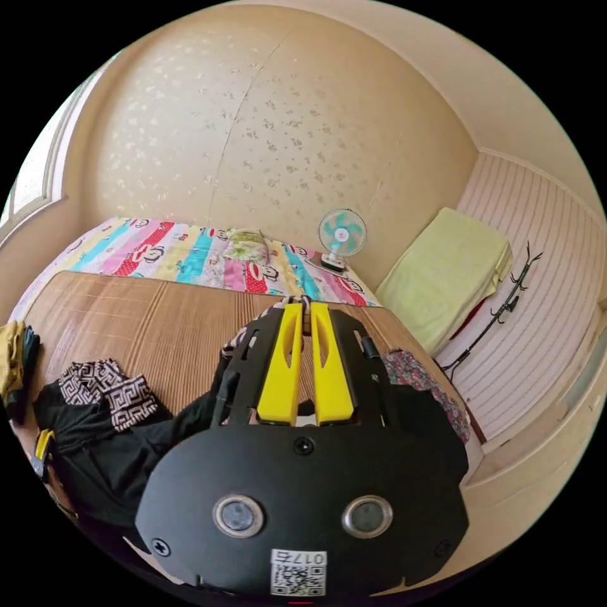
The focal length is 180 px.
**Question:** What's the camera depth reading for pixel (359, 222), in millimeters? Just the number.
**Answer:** 1147

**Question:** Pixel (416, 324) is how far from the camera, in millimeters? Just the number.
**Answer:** 1621

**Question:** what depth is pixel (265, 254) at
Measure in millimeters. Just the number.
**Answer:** 1049

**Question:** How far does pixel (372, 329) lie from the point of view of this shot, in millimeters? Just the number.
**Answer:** 892

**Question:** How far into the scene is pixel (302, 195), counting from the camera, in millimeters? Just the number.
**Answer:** 1189

